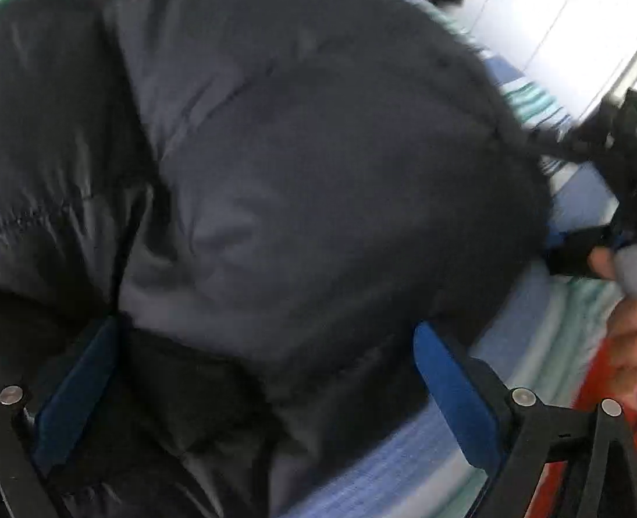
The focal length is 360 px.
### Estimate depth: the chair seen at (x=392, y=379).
Not in frame

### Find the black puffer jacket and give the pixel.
(x=212, y=160)

